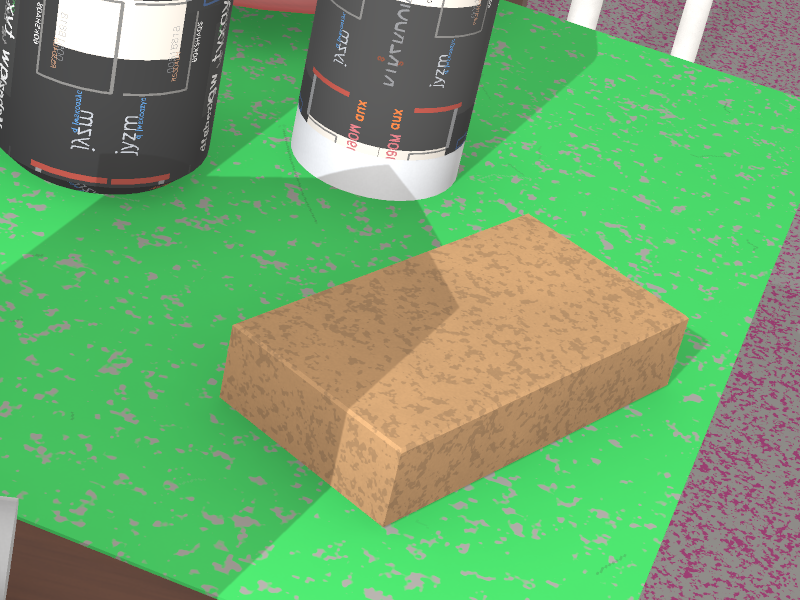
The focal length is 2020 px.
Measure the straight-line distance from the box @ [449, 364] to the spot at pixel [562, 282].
0.060m

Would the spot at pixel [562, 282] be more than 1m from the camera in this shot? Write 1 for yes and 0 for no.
0

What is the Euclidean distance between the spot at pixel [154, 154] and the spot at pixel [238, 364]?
0.102m

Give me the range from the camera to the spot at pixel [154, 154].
0.603m

